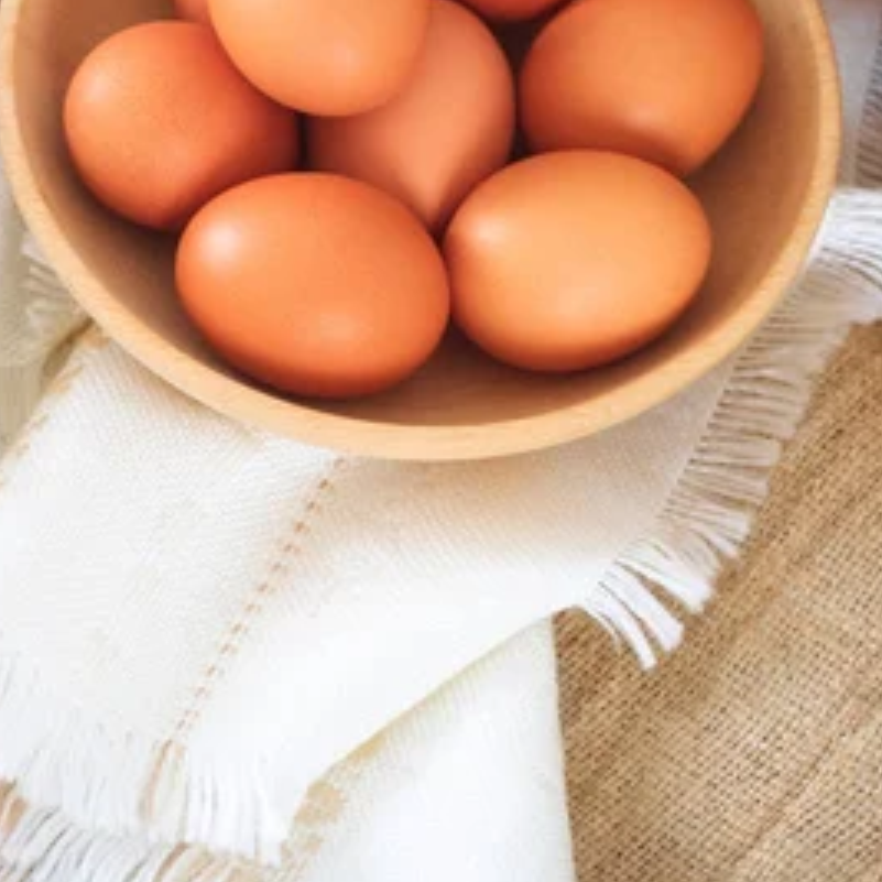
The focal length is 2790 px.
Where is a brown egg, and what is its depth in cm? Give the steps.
Location: (315, 285)
Opposite edges: (180, 249), (447, 322)
Size in pixels = sqrt((447 - 180)^2 + (322 - 249)^2) = 277 px
True size: about 5.7 cm
Distance from the camera = focal length * true size / size in pixels = 2790 * 5.7 / 277 = 57.4 cm
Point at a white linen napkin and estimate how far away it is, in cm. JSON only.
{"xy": [282, 629], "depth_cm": 59.3}
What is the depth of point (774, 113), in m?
0.618
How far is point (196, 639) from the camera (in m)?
0.588
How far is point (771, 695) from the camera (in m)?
0.613
